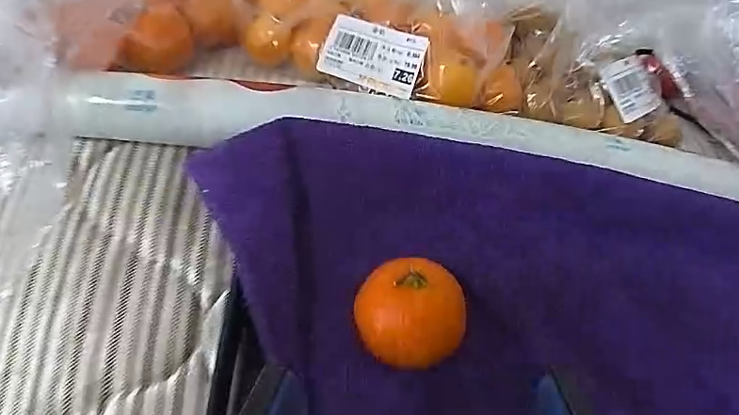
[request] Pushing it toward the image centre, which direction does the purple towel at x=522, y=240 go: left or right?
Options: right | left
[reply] left
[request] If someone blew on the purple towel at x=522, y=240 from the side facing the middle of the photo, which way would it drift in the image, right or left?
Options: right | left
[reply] right
